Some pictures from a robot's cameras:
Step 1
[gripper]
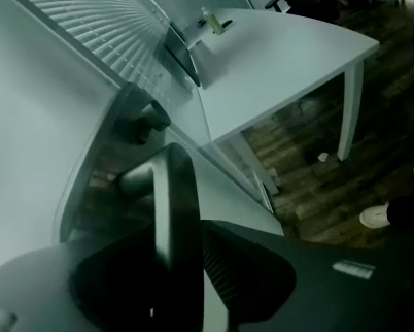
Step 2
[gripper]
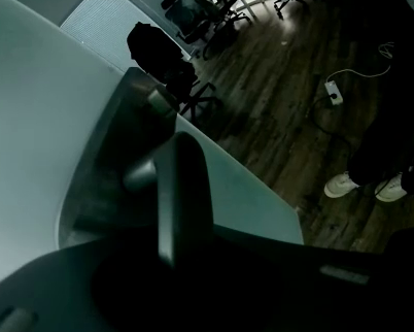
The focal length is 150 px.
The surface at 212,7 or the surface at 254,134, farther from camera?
surface at 212,7
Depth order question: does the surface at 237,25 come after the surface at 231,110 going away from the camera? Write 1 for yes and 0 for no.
1
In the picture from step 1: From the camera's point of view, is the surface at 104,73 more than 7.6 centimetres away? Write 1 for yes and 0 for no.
1
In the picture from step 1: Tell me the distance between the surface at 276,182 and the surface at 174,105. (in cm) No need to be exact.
85
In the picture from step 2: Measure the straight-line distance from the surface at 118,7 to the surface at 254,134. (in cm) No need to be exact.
292
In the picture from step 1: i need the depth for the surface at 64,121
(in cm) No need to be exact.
12
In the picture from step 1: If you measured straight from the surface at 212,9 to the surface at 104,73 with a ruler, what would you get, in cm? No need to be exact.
251
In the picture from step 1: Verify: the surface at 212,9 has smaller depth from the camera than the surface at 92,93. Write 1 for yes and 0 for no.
0
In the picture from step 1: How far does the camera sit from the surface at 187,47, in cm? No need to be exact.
109
